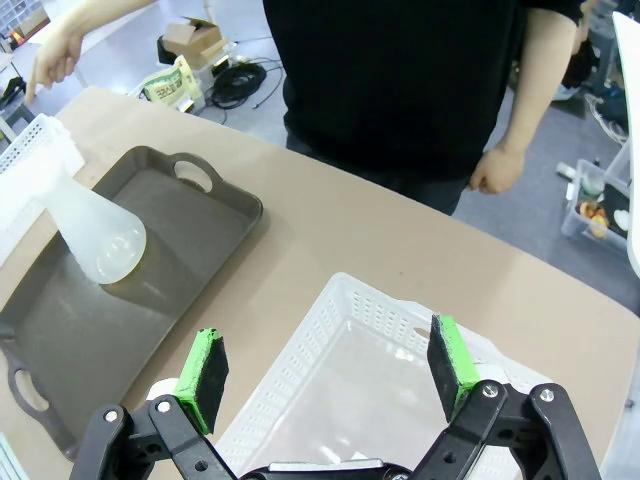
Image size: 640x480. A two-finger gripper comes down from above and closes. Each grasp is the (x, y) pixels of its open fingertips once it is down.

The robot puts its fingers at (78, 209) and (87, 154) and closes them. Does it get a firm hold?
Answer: No

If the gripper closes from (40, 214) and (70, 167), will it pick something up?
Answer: Yes

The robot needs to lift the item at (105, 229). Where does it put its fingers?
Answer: [[29, 218], [88, 173]]

